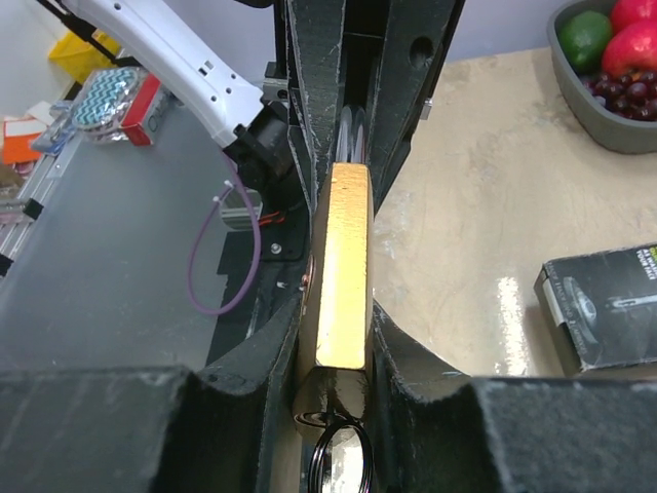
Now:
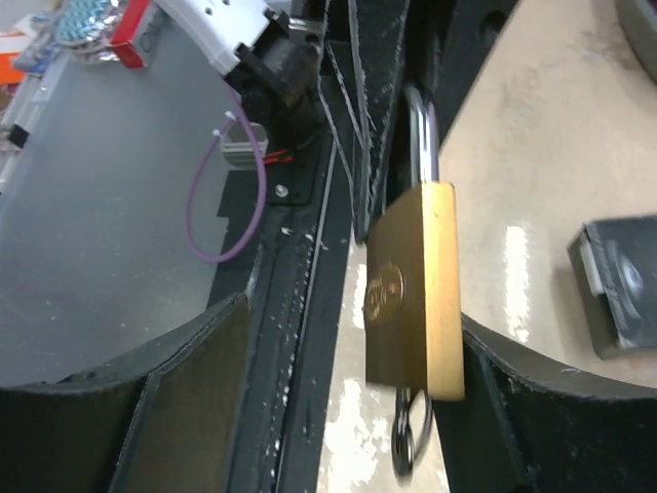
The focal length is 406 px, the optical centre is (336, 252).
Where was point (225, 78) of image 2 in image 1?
[224, 150]
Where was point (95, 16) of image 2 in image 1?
[109, 103]
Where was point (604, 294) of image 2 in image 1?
[564, 324]
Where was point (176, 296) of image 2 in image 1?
[178, 350]
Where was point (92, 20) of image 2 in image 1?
[106, 106]
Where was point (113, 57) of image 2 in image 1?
[123, 137]
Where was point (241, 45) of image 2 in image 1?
[239, 126]
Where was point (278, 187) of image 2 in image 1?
[273, 245]
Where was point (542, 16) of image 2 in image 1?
[498, 91]
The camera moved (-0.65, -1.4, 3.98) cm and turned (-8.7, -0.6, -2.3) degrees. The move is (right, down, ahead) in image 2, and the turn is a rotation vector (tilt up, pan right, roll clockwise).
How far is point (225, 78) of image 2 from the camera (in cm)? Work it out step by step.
Same point in image 1: (224, 150)
Lens distortion: small
Without the rotation = (224, 150) rotated by (8.7, 0.6, 2.3) degrees = (228, 77)
Disparity in x = 228 − 225 = 3 px, too small to triangulate
Depth by eye ≈ 39.4 cm
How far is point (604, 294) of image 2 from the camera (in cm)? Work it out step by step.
Same point in image 1: (564, 324)
Lens distortion: small
Without the rotation = (564, 324) rotated by (8.7, 0.6, 2.3) degrees = (564, 271)
Disparity in x = 564 − 604 = -40 px
Pixels from centre = 564 − 336 = 228 px
Depth = (focal length × move right − pixels from centre × move ahead) ÷ disparity = (406 × (-0.65) − 228 × 3.98) ÷ (-40) = (-263.9 − 907.44) ÷ (-40) = -1171.34 ÷ (-40) = 29.3 cm
